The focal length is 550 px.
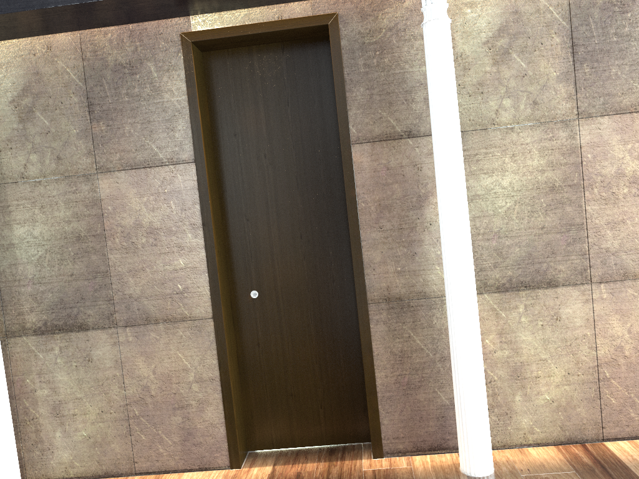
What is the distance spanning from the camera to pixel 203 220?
352 cm

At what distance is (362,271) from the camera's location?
3.47 metres

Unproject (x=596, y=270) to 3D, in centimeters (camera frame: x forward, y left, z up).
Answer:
(338, -169, -19)

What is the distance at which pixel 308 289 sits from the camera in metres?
3.74

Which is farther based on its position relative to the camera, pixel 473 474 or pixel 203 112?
pixel 203 112

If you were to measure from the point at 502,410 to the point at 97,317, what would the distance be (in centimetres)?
266

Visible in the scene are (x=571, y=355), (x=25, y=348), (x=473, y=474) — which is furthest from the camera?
(x=25, y=348)

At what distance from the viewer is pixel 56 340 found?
11.9 ft

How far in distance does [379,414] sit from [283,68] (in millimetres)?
2329

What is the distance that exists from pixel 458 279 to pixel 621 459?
143cm

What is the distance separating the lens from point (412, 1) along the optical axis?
11.0 feet

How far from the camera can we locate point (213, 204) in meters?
3.59

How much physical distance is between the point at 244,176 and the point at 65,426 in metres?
2.04

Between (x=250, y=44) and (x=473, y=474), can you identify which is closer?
(x=473, y=474)

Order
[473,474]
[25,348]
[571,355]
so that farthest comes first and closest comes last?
[25,348] > [571,355] > [473,474]

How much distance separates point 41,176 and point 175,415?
178cm

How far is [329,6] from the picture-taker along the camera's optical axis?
3384mm

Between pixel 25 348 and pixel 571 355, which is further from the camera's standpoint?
pixel 25 348

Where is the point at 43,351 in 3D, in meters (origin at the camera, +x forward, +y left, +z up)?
(3.64, 1.81, -0.74)

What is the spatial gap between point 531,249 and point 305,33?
1.96 meters

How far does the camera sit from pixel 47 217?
11.8 ft

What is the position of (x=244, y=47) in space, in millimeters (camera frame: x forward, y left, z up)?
(3667, 494, 1276)

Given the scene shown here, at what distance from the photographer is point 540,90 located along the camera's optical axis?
10.9 ft
